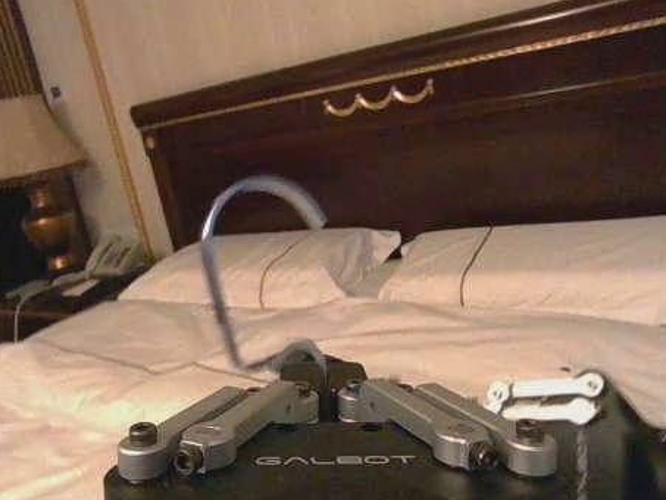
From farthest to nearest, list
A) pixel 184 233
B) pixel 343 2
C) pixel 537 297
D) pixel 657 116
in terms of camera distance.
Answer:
1. pixel 184 233
2. pixel 343 2
3. pixel 657 116
4. pixel 537 297

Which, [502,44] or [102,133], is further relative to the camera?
[102,133]

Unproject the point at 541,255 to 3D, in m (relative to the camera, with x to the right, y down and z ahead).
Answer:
(0.454, 0.011, 1.307)

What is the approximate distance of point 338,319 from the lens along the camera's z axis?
1168 millimetres

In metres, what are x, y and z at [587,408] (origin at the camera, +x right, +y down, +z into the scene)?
(0.117, 0.073, 0.279)

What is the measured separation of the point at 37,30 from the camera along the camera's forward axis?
91.63 inches

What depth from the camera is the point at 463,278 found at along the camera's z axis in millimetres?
1287

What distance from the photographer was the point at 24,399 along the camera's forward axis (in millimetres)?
1225

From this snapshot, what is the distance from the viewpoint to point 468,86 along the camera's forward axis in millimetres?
1560

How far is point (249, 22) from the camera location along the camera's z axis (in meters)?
1.854

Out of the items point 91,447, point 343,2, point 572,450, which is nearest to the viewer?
point 572,450

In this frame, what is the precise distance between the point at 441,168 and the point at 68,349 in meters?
1.098

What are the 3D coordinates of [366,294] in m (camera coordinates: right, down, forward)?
(0.084, 0.114, 1.501)

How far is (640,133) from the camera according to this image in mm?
1423

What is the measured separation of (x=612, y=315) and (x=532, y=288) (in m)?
0.149

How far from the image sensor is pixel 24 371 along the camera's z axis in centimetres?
126.4

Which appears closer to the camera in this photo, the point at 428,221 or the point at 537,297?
the point at 537,297

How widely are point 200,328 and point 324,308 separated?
0.311 m

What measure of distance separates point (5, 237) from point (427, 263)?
2.830 metres

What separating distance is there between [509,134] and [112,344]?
113.4 centimetres

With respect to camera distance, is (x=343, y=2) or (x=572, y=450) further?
(x=343, y=2)

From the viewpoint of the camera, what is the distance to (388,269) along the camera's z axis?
5.512 ft

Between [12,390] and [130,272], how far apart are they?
94.6cm
